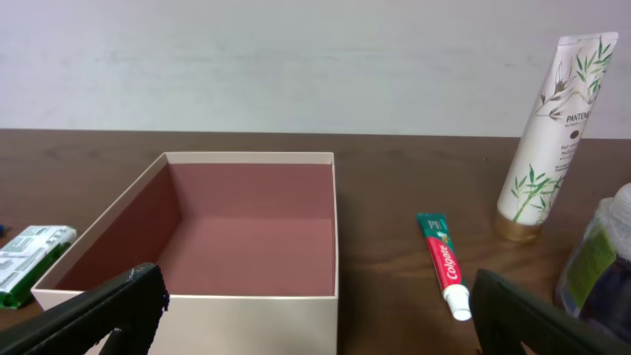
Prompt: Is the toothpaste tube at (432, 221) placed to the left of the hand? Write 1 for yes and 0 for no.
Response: 0

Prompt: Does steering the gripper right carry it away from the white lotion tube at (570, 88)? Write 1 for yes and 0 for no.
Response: 0

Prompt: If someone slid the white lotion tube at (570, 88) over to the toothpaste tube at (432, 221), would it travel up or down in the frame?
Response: down

